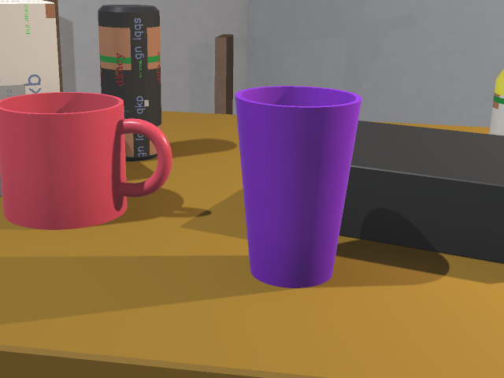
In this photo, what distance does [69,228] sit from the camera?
18.53 inches

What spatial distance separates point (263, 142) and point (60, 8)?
127.98 inches

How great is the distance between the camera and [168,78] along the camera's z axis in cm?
388.6

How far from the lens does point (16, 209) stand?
47.3 centimetres

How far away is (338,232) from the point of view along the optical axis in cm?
39.5

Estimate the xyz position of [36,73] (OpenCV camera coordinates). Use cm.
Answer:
(-15.8, -8.4, 52.2)

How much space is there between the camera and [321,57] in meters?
3.81

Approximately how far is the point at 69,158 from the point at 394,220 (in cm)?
21.1

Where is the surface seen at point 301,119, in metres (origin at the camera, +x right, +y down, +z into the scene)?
(0.024, -0.034, 0.353)

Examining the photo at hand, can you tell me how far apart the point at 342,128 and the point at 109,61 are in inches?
12.26

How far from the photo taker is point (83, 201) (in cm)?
47.0

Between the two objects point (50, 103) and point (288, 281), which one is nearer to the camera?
point (288, 281)

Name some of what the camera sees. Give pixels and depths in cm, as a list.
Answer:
- cup [294,179]: 36.5 cm

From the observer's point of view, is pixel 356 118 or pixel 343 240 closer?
pixel 356 118

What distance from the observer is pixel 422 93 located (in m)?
3.38

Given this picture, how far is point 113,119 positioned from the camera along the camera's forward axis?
0.47 metres

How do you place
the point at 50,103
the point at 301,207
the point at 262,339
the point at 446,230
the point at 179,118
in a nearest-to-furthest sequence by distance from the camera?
1. the point at 262,339
2. the point at 301,207
3. the point at 446,230
4. the point at 50,103
5. the point at 179,118

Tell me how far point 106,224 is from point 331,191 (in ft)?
0.58
